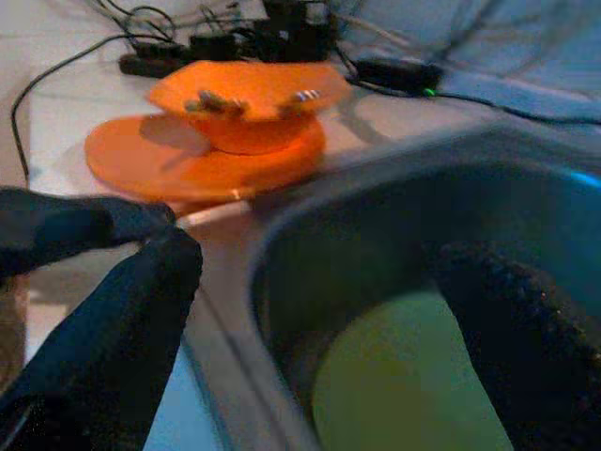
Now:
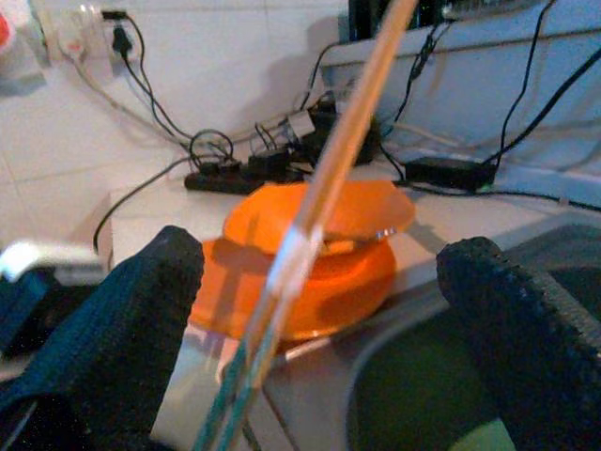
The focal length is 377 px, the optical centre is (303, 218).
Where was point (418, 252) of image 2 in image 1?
[352, 140]
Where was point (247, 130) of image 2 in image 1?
[192, 12]
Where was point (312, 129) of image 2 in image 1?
[263, 15]
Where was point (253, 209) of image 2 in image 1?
[185, 80]
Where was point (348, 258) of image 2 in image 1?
[279, 135]
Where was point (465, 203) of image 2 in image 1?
[408, 104]
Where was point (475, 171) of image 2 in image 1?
[421, 72]
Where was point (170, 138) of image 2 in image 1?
[102, 11]
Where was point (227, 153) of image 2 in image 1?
[168, 36]
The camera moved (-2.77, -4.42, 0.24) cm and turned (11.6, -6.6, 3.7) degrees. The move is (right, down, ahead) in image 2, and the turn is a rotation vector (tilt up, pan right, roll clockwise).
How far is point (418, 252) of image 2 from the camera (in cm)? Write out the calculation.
Same point in image 1: (352, 140)
Lens distortion: small
With the camera's turn undone = (352, 140) rotated by (-11.6, 6.6, -3.7) degrees = (393, 212)
Parallax in y = 212 - 252 = -40 px
Pixels from centre = 212 - 218 = -6 px
Depth = (focal length * move down - pixels from centre * move ahead) / parallax = (377 * (-4.42) - (-6) * 0.24) / (-40) = (-1666.34 - (-1.44)) / (-40) = -1664.9 / (-40) = 41.6 cm
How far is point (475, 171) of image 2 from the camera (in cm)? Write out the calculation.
Same point in image 1: (421, 72)
Lens distortion: small
With the camera's turn undone = (421, 72) rotated by (-11.6, 6.6, -3.7) degrees = (455, 142)
Parallax in y = 142 - 171 = -29 px
Pixels from centre = 142 - 218 = -76 px
Depth = (focal length * move down - pixels from centre * move ahead) / parallax = (377 * (-4.42) - (-76) * 0.24) / (-29) = (-1666.34 - (-18.24)) / (-29) = -1648.1 / (-29) = 56.8 cm
